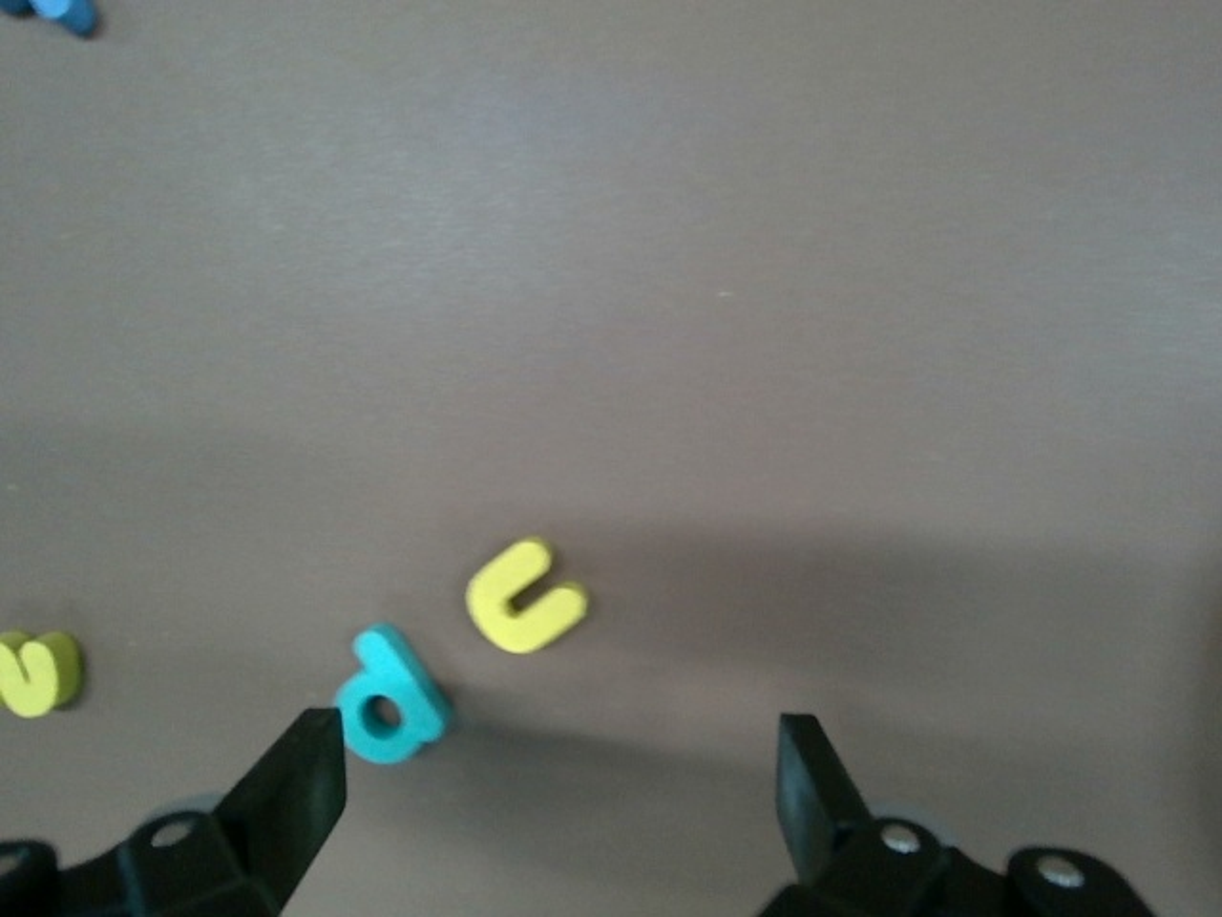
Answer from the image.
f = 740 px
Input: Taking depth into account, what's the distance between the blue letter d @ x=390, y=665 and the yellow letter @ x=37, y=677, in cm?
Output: The distance is about 9.2 centimetres.
